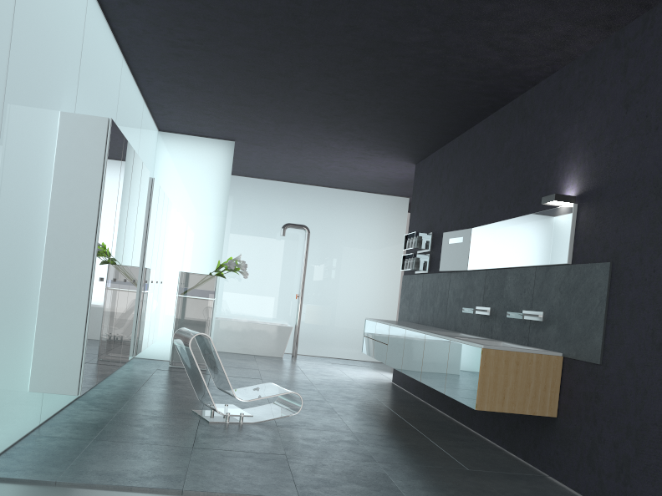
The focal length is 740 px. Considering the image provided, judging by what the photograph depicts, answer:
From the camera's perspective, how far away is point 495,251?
8315 mm

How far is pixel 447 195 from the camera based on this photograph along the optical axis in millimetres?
10673

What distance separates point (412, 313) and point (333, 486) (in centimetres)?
670

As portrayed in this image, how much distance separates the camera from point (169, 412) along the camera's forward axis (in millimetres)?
7458

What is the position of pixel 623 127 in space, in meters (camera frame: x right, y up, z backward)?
(2.30, 0.95, -5.91)

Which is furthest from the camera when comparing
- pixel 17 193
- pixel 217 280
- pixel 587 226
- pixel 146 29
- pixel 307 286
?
pixel 307 286

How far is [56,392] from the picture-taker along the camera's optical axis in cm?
577

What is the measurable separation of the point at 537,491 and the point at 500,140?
437 cm

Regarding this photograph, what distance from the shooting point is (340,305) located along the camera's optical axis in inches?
649

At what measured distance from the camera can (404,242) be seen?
39.1ft

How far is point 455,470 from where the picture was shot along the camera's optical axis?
6195mm

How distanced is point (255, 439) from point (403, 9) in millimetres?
3925

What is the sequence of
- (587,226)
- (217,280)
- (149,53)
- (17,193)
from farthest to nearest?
(217,280), (149,53), (587,226), (17,193)

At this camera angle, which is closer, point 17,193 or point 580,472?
point 17,193

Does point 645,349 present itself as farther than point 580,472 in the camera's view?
No

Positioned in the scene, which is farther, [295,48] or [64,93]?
[295,48]

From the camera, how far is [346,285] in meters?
16.5

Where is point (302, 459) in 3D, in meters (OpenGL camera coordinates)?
(-0.23, -1.74, -5.98)

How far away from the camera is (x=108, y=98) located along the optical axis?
780 centimetres

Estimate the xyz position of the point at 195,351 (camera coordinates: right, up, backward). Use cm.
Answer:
(-212, -162, -1149)

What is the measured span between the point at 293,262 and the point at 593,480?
11.3 m

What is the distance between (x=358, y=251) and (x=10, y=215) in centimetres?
1205

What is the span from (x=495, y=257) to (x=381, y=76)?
2353 mm
